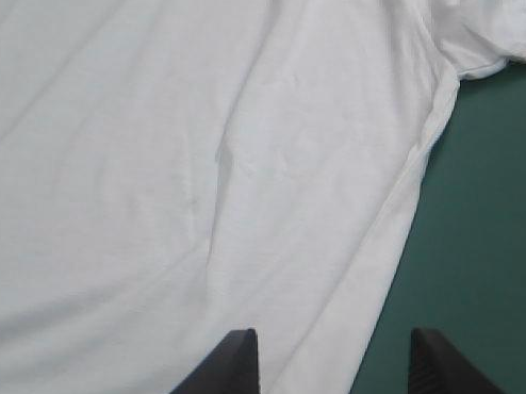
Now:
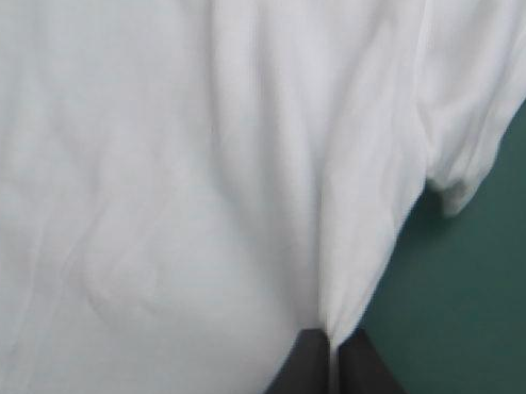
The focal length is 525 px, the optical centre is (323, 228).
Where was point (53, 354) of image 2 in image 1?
[183, 192]
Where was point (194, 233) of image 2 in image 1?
[274, 110]
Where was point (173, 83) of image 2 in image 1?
[247, 31]
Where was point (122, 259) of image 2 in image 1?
[226, 130]
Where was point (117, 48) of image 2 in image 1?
[207, 16]
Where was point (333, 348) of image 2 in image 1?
on the gripper
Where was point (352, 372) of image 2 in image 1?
on the gripper
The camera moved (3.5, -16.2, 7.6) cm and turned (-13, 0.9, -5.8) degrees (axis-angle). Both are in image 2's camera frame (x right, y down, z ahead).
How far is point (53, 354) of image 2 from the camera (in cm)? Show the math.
Same point in image 1: (183, 192)
Lens distortion: small
With the camera's turn undone = (183, 192) rotated by (13, -0.9, 5.8) degrees = (178, 53)
Disparity in y = 53 - 354 = -301 px
Pixels from centre = 53 - 228 = -175 px
Depth = (focal length * move down - pixels from centre * move ahead) / disparity = (525 * (-16.2) - (-175) * 7.6) / (-301) = (-8505 - (-1330)) / (-301) = -7175 / (-301) = 23.8 cm
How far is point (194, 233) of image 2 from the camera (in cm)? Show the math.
Same point in image 1: (274, 110)
Lens distortion: small
With the camera's turn undone = (274, 110) rotated by (13, -0.9, 5.8) degrees = (281, -30)
Disparity in y = -30 - 233 = -263 px
Pixels from centre = -30 - 228 = -258 px
Depth = (focal length * move down - pixels from centre * move ahead) / disparity = (525 * (-16.2) - (-258) * 7.6) / (-263) = (-8505 - (-1960.8)) / (-263) = -6544.2 / (-263) = 24.9 cm
